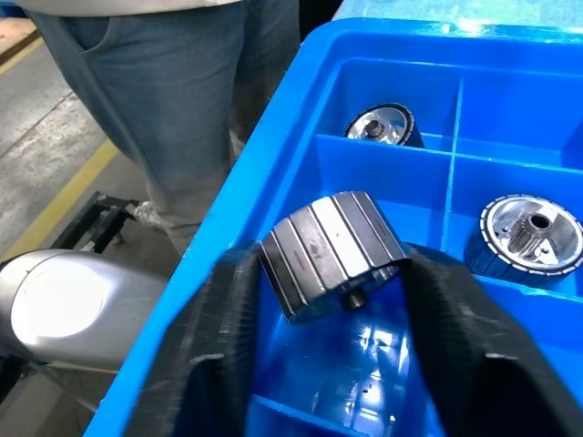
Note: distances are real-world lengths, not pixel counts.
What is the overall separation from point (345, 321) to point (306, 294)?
2.35 inches

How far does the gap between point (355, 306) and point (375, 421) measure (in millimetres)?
52

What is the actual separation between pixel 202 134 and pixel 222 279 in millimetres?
457

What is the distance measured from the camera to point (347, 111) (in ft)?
0.58

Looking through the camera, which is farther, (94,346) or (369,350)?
(94,346)

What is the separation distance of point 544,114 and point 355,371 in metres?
0.14

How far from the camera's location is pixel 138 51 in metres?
0.37

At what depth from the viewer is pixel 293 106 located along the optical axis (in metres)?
0.14

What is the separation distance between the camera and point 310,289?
0.08 meters

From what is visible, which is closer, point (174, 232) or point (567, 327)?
point (567, 327)

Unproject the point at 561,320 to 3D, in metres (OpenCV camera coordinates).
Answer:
(0.083, 0.029, 0.107)

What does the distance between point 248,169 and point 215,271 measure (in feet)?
0.17

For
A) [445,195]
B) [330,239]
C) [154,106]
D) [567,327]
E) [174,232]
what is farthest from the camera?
[174,232]

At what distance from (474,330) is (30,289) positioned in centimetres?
30.2

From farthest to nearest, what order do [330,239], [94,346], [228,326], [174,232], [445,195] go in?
1. [174,232]
2. [94,346]
3. [445,195]
4. [330,239]
5. [228,326]

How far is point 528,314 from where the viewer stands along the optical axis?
4.34 inches

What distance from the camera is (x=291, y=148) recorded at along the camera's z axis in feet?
0.44

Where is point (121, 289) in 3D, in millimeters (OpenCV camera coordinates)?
(-139, 56, 301)

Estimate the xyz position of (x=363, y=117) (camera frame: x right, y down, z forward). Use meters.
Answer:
(0.036, -0.049, 0.165)

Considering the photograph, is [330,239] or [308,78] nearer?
[330,239]

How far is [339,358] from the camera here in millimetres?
130

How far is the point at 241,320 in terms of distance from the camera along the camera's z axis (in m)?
0.07

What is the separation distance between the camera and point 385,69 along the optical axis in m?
0.16
